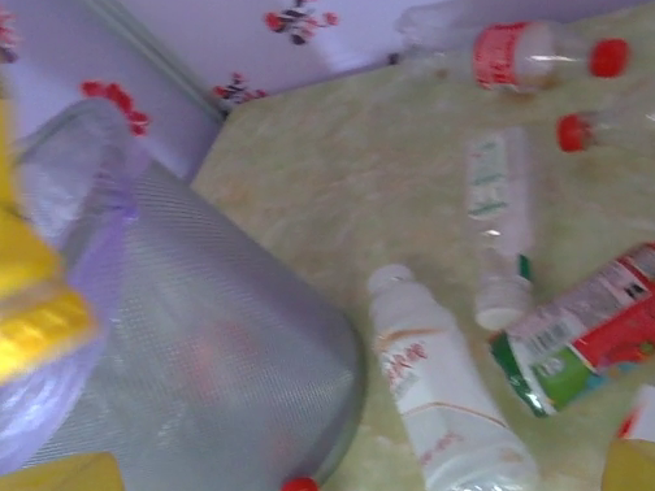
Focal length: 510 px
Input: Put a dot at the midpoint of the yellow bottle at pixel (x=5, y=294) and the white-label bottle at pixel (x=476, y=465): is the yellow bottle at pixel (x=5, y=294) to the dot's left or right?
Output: Left.
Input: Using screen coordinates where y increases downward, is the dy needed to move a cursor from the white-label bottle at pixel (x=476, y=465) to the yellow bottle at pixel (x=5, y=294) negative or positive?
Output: Negative.
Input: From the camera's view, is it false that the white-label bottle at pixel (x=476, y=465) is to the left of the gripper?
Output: Yes.
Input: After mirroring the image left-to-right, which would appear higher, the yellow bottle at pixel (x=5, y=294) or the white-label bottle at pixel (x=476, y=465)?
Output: The yellow bottle.
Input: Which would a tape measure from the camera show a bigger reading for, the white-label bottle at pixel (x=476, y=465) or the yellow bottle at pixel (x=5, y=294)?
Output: The white-label bottle.
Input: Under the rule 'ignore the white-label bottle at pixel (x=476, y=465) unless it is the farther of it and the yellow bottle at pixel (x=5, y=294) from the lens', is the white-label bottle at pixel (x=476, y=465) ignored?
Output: No.
